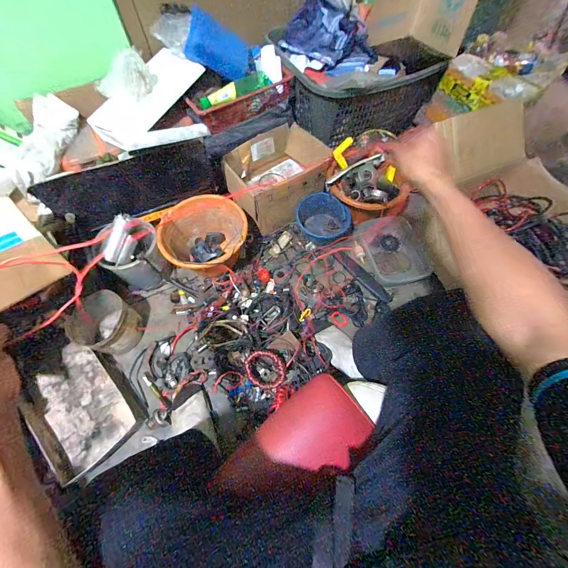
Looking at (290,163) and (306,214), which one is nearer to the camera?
(306,214)

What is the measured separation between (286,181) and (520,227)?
757 mm

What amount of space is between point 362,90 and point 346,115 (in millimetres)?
98

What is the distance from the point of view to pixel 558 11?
170.1 centimetres

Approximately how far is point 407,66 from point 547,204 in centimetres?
62.2

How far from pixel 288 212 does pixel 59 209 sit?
63.2 cm

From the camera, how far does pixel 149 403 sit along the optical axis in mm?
758

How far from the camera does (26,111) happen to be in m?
0.818

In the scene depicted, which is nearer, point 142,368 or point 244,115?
point 142,368

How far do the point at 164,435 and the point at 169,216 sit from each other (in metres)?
0.608

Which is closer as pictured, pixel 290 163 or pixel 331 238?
pixel 331 238

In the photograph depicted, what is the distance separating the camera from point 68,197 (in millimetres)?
728

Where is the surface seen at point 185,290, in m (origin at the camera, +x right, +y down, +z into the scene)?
(-0.310, 0.021, 0.888)

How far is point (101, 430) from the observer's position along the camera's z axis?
28.72 inches

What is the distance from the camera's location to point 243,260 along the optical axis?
3.009ft

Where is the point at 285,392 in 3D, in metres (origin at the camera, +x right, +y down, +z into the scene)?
(0.003, 0.273, 0.708)

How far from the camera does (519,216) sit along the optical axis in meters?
0.874

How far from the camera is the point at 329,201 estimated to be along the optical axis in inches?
37.08

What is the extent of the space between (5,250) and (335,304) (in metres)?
0.771

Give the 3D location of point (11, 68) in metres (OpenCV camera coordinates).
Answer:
(-0.726, -0.574, 0.750)

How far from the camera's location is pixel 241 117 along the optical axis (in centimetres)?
88.6
